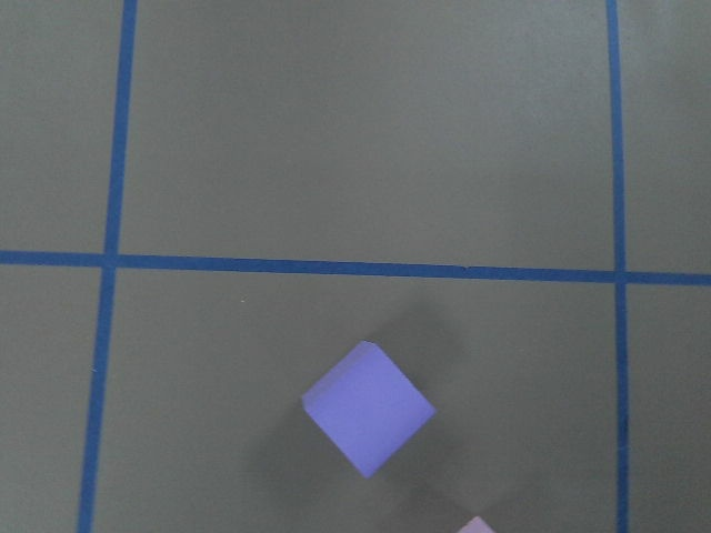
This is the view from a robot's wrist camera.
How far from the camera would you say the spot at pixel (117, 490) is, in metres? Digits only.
0.358

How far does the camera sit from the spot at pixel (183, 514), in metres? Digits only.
0.362

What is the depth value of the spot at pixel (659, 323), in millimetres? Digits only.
428

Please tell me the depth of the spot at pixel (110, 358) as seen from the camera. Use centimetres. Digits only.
36.6

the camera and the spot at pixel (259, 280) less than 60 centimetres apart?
yes

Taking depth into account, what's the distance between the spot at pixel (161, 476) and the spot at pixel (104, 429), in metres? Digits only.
0.052

